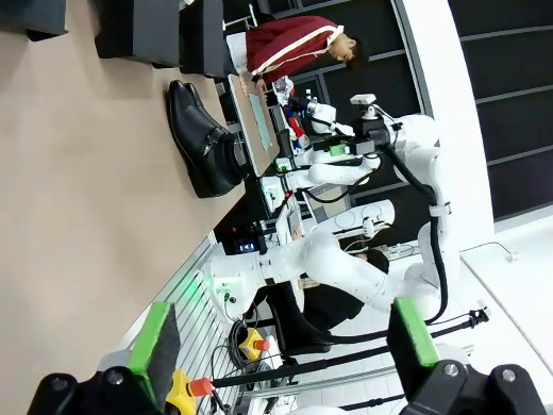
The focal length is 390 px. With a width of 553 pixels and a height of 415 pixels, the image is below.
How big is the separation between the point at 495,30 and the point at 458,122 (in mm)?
1227

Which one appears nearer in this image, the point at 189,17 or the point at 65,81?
the point at 65,81

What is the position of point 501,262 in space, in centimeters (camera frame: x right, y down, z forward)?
(232.8, 57.8, 350.8)

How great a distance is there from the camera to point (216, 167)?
0.811 metres

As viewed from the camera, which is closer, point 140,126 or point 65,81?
point 65,81

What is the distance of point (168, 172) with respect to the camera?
72.5cm

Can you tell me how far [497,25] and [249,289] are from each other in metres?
4.313

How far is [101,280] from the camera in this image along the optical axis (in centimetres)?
44.2

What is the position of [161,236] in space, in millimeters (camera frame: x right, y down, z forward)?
(-196, 50, 634)

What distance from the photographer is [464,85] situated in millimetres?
3872

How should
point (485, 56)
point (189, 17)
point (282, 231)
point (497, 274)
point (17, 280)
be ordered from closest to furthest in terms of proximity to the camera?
point (17, 280) → point (189, 17) → point (282, 231) → point (497, 274) → point (485, 56)

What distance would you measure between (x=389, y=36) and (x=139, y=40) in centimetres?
432.3

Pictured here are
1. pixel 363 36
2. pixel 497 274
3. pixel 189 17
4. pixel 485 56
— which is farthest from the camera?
pixel 363 36

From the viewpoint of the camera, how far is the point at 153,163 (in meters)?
0.665

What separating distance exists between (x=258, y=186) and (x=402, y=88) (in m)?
3.020

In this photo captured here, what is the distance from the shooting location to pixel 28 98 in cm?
36.6

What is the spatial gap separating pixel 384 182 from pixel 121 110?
428.4 cm

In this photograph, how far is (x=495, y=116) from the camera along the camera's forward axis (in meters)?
3.900

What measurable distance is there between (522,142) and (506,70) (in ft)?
2.849

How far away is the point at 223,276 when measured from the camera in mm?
1109

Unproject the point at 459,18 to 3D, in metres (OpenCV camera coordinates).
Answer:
(2.086, -2.152, 3.688)

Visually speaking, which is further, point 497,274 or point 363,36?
point 363,36

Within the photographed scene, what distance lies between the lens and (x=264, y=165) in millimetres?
2318
